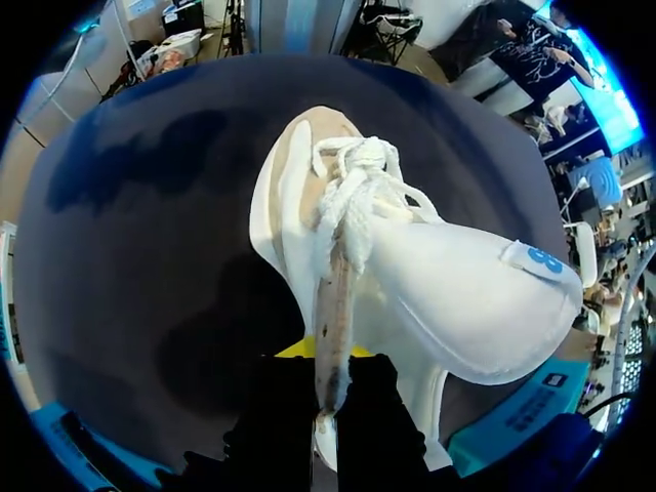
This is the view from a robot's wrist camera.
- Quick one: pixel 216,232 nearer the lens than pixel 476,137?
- Yes.
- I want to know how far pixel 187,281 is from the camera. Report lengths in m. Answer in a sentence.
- Along the camera's viewing axis, pixel 187,281 is 0.177 metres out.
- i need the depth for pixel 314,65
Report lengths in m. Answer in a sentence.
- Seen from the camera, pixel 314,65 lies at a depth of 0.255 metres.
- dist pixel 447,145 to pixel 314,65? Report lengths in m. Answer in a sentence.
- The real-world distance between pixel 447,145 and pixel 314,65 is approximately 0.249 metres.
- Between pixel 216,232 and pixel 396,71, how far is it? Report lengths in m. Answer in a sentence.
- The direct distance between pixel 396,71 and pixel 216,232 works out to 0.412 metres.
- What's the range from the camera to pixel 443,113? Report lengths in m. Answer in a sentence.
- Pixel 443,113 is at a depth of 0.286 metres.
